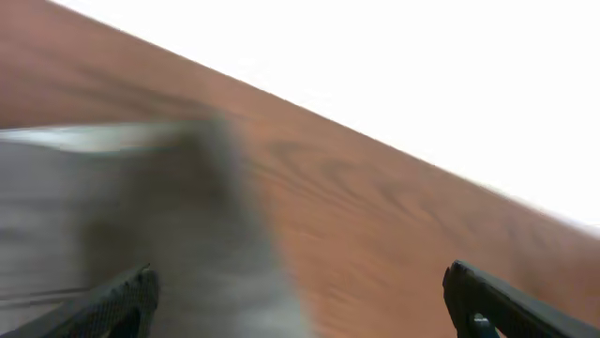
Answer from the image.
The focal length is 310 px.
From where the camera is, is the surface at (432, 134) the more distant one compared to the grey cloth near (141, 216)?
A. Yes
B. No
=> A
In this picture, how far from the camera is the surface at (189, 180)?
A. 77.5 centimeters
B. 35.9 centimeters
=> B
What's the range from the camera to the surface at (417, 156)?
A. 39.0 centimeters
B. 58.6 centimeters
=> B
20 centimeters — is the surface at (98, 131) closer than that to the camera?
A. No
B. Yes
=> A
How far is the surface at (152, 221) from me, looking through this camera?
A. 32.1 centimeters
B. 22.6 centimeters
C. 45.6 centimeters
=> A
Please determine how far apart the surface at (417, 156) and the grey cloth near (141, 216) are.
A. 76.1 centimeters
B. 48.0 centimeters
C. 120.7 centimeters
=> B
